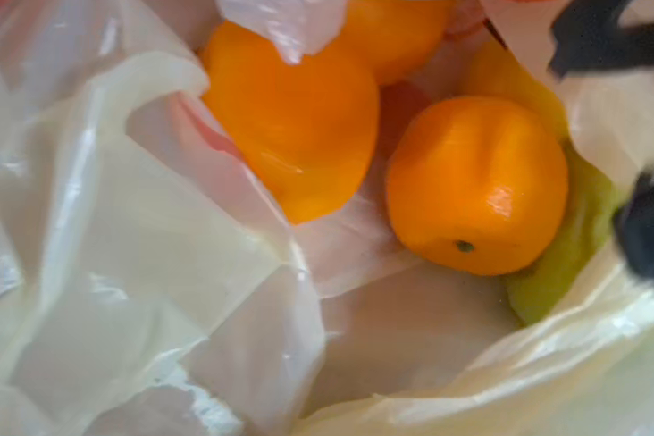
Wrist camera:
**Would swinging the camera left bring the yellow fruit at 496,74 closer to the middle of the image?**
No

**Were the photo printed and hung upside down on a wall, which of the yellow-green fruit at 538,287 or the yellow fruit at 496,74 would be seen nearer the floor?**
The yellow fruit

